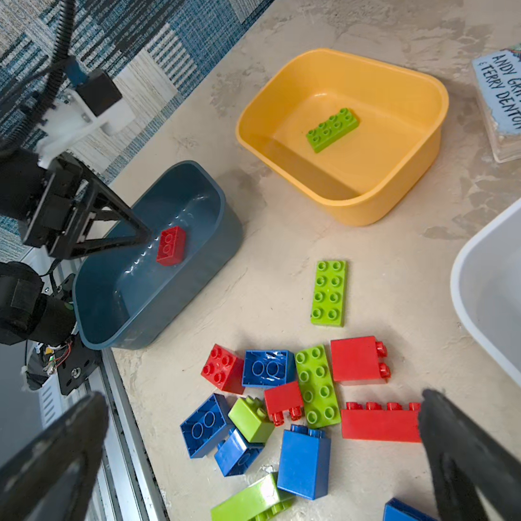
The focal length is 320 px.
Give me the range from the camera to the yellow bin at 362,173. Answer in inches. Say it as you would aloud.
sixteen inches
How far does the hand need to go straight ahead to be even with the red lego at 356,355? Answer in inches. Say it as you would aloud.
six inches
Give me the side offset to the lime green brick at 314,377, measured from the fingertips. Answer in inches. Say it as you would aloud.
right two inches
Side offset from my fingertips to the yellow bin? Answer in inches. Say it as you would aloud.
right five inches
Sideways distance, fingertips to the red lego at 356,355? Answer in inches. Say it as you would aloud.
right three inches
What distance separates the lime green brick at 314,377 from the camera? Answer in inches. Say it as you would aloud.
twelve inches
